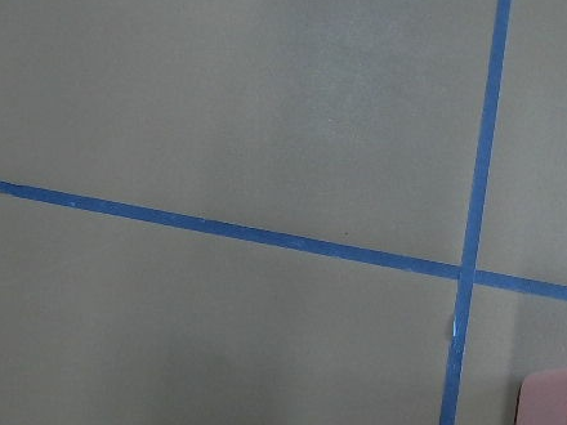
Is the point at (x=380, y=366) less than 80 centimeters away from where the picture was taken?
yep
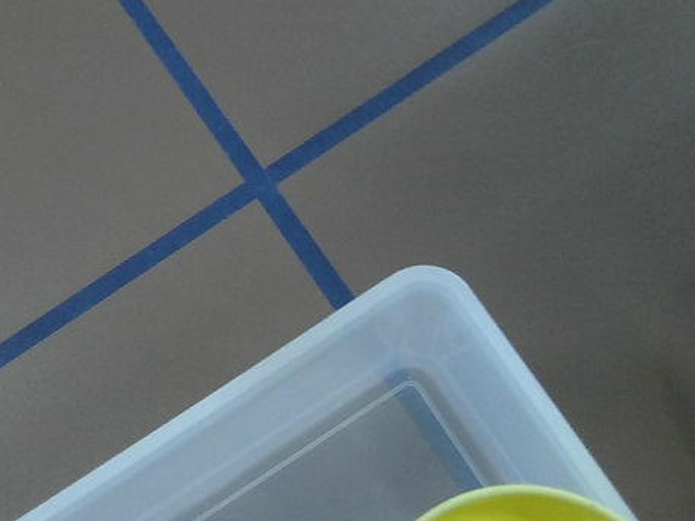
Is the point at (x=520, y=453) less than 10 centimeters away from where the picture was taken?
nope
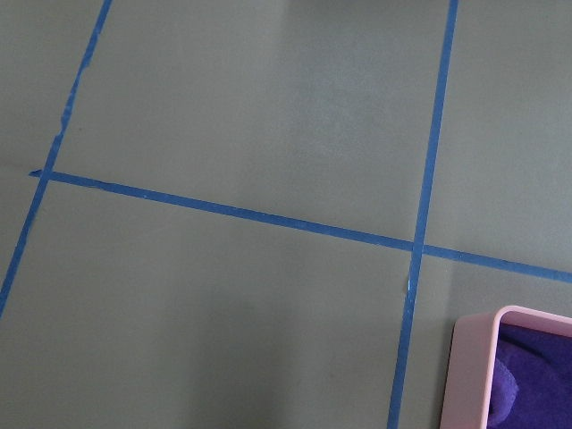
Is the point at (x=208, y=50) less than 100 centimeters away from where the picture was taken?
yep
